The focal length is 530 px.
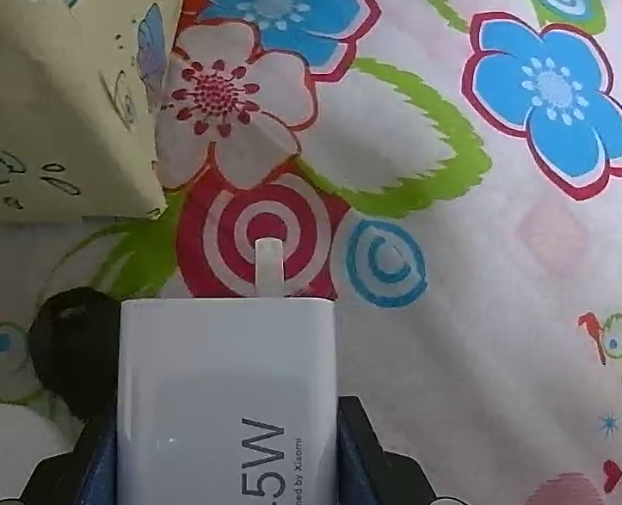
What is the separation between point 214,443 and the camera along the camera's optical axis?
9.7 centimetres

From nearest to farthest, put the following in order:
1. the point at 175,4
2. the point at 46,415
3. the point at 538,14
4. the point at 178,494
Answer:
1. the point at 178,494
2. the point at 46,415
3. the point at 175,4
4. the point at 538,14

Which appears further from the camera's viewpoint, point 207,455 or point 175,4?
point 175,4

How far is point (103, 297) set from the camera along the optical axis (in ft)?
0.476

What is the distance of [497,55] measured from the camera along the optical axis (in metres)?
0.192

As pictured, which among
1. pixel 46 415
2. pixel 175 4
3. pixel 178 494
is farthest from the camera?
pixel 175 4

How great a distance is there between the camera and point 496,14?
201 mm

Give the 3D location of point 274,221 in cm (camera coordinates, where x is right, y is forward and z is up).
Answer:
(-1.1, 16.0, 0.9)

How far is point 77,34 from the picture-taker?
8.8 centimetres

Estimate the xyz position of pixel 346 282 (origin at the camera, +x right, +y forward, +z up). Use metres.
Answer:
(0.010, 0.155, -0.009)

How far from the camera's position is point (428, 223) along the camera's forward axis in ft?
0.538

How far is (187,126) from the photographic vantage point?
6.72 inches

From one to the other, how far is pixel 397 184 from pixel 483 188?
0.030 m

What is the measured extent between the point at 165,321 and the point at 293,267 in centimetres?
5.7

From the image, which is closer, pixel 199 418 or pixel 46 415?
pixel 199 418

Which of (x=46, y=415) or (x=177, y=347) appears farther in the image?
(x=46, y=415)

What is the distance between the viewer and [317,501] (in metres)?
0.096

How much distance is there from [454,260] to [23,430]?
13.4 cm

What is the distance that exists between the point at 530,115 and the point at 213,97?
116 mm

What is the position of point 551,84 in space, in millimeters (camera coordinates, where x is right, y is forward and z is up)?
(98, 190, 67)

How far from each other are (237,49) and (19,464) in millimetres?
155

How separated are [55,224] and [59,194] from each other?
0.037m

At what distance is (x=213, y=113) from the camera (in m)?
0.173
